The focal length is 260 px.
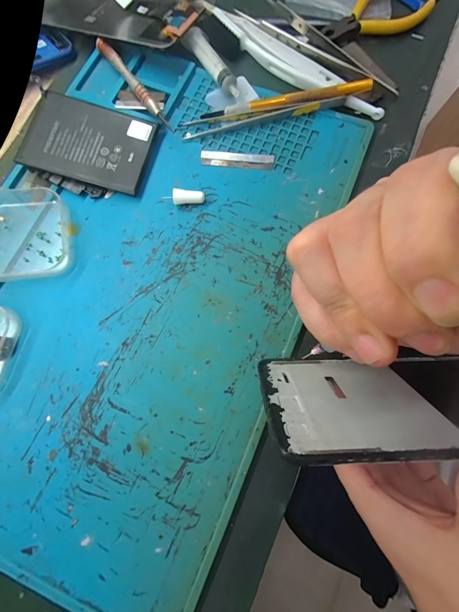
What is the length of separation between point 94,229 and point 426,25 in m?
0.335

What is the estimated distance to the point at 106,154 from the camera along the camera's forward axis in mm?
197

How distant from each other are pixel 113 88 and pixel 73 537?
1.071ft

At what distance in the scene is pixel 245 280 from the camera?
0.187 metres

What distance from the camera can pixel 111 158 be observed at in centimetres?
19.7

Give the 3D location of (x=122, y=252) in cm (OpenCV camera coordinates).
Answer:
(-7.9, -3.9, 19.2)

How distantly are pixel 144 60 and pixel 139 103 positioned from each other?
2.04 inches

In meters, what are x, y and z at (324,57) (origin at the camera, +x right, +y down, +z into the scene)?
(0.078, -0.204, 0.214)

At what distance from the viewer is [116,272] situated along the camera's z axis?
0.189 metres

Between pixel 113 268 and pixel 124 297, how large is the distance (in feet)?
0.078

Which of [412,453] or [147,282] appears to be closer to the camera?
[412,453]

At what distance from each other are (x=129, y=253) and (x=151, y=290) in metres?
0.034

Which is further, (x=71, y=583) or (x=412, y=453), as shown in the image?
(x=71, y=583)

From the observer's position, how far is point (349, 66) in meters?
0.210

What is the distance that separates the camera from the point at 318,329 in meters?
0.114

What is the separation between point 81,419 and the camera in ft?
0.553

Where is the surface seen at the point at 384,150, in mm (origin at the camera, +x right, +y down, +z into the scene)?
(122, -122, 205)

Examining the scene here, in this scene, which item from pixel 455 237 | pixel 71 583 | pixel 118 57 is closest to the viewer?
pixel 455 237

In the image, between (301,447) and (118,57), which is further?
(118,57)

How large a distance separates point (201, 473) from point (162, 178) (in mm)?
210

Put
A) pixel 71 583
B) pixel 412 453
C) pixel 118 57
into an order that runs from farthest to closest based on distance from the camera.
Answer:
pixel 118 57, pixel 71 583, pixel 412 453

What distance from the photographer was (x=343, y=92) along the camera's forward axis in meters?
0.203

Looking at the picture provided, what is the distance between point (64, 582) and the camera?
0.151m
